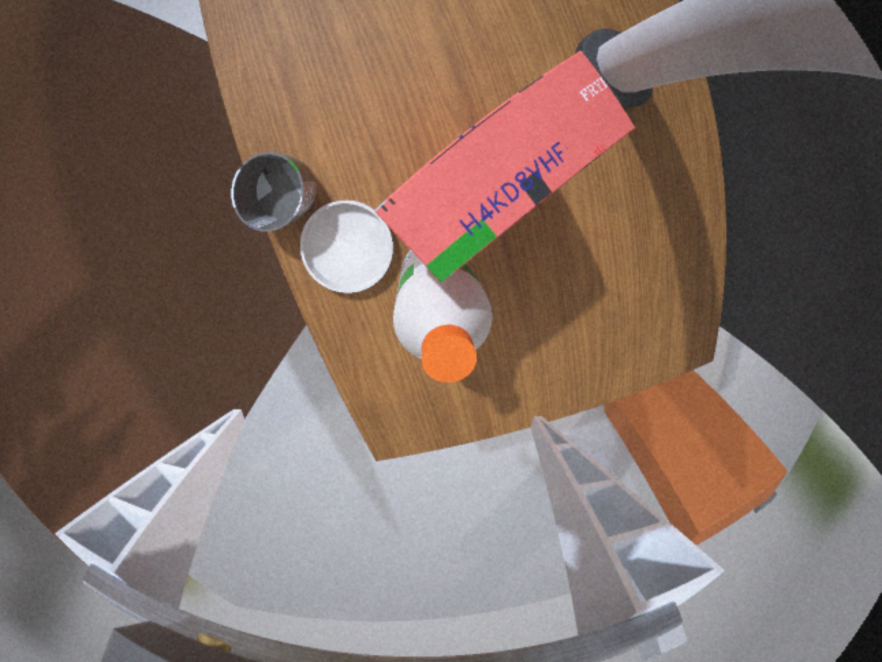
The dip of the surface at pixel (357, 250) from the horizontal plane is 0 deg.
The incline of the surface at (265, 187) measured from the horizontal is 0 deg.
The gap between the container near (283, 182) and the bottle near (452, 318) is 105 mm.
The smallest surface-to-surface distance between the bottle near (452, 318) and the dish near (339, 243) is 12 mm.
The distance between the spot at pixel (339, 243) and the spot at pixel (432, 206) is 191 mm.
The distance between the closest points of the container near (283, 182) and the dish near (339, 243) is 7 mm.
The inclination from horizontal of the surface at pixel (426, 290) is 58 deg.
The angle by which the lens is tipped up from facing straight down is 26 deg.
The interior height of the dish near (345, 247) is 12 mm.
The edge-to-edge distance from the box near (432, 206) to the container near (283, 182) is 76 mm.
